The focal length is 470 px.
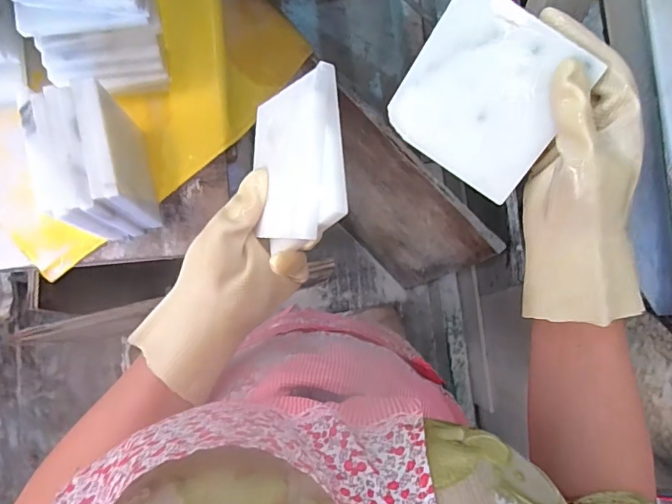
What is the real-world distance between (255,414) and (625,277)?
225mm

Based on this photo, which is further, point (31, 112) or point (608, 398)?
point (31, 112)

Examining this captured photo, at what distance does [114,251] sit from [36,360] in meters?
0.925

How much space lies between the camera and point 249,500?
0.626 ft

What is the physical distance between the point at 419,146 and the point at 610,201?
123 mm

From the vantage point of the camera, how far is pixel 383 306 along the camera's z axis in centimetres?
121.5

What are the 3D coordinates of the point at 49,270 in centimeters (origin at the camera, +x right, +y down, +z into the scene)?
(-27.2, 1.9, 46.0)

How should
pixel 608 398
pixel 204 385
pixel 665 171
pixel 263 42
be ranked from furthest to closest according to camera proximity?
pixel 263 42 > pixel 665 171 > pixel 204 385 > pixel 608 398

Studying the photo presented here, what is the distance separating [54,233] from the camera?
0.468 meters

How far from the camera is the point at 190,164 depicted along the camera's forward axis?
489 mm

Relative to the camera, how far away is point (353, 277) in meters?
1.271

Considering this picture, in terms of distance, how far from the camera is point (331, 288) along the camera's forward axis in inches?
49.46

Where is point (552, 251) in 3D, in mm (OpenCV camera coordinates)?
(135, 0, 282)

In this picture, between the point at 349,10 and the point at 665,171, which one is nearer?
the point at 665,171

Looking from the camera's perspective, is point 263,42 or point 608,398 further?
point 263,42

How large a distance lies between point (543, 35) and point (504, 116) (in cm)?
4.9

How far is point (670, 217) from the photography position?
1.729 ft

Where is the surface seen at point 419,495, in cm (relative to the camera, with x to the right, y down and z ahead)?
(3.6, 10.6, 19.3)

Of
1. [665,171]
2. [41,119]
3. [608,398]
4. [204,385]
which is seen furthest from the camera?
[665,171]

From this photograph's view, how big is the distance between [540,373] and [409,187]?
48.7 cm

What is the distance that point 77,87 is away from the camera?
391 millimetres

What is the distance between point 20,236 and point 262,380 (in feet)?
0.941

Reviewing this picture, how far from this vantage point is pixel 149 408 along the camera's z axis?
0.316 metres
